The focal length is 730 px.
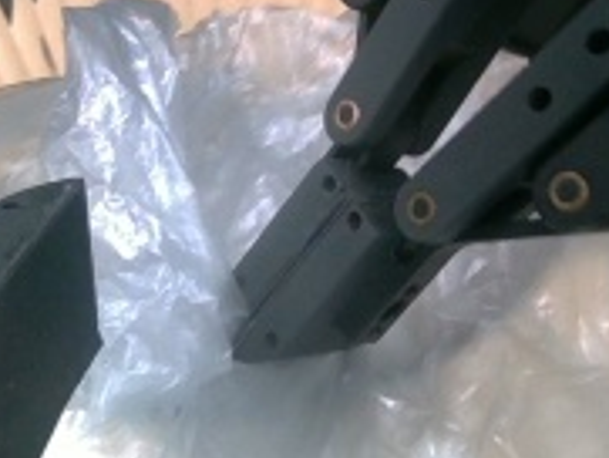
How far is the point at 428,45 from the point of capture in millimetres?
120

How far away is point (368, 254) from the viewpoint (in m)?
0.10

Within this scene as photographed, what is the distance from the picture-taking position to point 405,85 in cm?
12.1

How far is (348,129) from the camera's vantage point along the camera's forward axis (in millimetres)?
113

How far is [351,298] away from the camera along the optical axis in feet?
0.36

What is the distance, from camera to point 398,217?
0.320 feet

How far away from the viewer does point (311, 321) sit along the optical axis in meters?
0.11

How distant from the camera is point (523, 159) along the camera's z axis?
0.09 m
